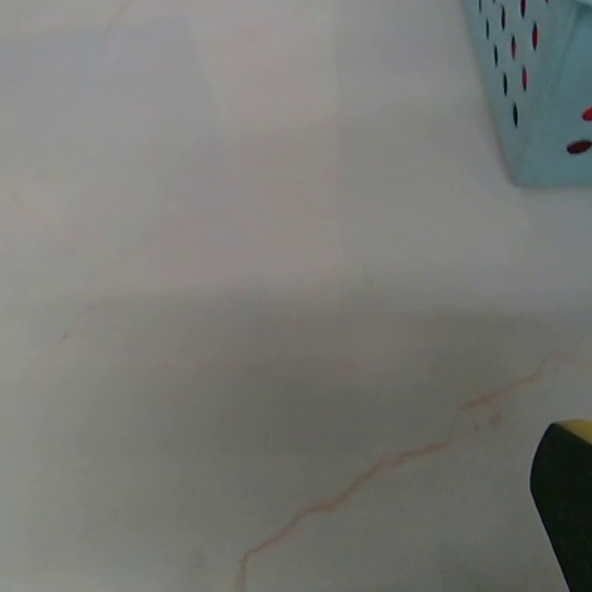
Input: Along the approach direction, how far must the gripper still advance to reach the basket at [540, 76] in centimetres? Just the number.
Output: 9.8
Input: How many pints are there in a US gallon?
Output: There are eight pints in a US gallon.
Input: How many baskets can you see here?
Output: There is one basket, partly in view.
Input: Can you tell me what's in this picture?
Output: A pale, glossy surface with an orange-brown vein running across it, part of a light blue perforated basket in the top right corner, and a dark piece with a bit of yellow at the right edge.
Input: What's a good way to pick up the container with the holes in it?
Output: Grip it gently by the rim and keep it level so that anything inside doesn't spill.
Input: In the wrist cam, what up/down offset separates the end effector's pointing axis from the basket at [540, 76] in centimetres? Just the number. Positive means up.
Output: +4.0
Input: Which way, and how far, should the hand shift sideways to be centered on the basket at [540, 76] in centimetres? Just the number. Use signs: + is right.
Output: +8.2
